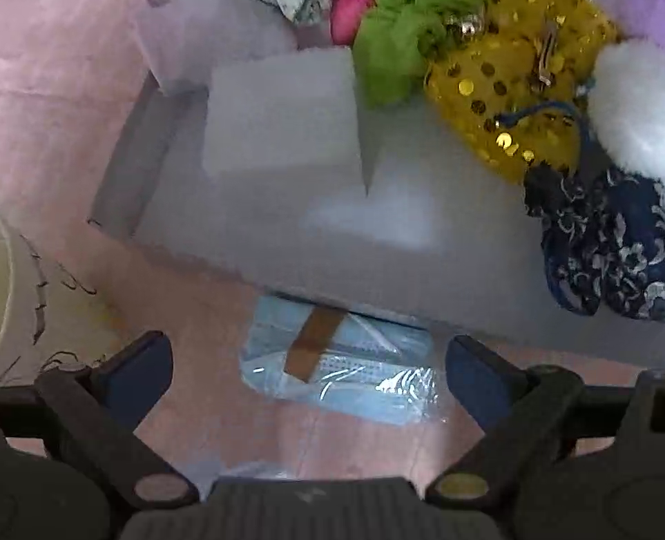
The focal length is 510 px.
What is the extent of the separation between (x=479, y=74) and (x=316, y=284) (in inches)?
4.24

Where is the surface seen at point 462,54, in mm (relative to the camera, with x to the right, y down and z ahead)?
(52, -84, 186)

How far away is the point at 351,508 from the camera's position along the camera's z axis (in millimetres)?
56

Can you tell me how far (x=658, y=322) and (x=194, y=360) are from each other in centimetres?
19.7

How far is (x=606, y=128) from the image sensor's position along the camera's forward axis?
17.3 centimetres

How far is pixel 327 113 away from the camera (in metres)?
0.188

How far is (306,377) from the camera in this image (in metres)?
0.199

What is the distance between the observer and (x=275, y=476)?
0.663 ft

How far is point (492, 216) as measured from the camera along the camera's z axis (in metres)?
0.210

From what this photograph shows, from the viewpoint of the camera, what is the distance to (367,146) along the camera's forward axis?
0.228 meters

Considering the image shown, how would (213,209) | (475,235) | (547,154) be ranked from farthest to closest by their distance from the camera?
(213,209) > (475,235) > (547,154)

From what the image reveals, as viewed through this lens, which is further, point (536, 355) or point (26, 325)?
point (536, 355)

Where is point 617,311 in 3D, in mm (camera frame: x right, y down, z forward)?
(109, 18, 176)

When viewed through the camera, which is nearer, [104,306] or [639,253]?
[639,253]

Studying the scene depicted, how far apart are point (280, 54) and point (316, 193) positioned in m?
0.064

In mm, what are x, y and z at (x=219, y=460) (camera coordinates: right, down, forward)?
(-48, 82, 207)

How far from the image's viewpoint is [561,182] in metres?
0.180

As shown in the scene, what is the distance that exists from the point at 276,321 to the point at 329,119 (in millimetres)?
84

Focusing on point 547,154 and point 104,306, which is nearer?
point 547,154

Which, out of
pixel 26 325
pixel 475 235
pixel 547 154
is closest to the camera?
pixel 26 325

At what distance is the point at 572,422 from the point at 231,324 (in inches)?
6.45

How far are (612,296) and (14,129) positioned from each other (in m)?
0.339

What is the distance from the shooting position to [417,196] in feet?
0.715
